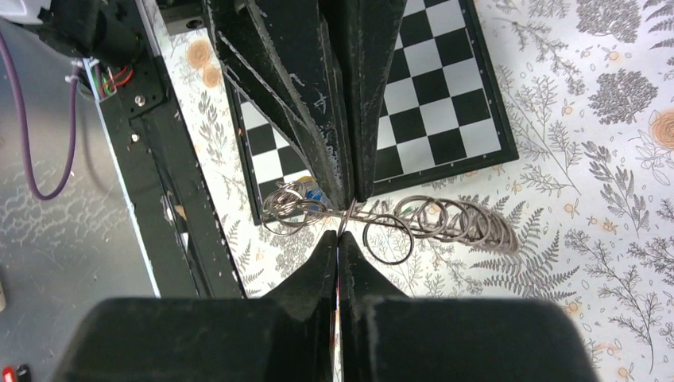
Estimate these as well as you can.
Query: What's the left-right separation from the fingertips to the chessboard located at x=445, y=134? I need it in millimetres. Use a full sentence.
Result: The horizontal offset in the image from the tool tip to the chessboard is 118 mm right.
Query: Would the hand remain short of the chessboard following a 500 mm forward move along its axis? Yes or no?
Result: No.
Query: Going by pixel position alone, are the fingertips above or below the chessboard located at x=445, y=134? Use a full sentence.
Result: The fingertips appear below the chessboard located at x=445, y=134 in the photo.
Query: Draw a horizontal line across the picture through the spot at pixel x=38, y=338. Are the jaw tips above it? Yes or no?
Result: Yes.
